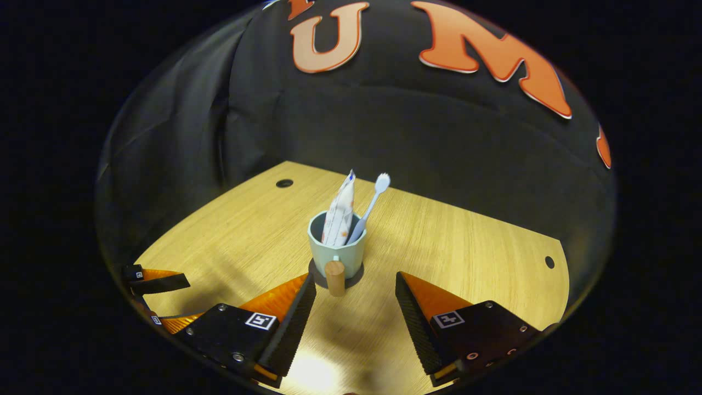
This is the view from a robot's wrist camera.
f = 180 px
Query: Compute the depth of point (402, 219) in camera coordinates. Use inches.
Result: Maybe 17.9 inches.
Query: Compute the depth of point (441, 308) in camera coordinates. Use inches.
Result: Maybe 3.1 inches.
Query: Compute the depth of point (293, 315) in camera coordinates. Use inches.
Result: Maybe 3.1 inches.
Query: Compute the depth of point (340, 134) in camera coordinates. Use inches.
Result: Maybe 19.9 inches.
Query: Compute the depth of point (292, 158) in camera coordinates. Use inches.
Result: Maybe 27.0 inches.
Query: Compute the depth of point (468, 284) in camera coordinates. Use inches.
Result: Maybe 10.5 inches.
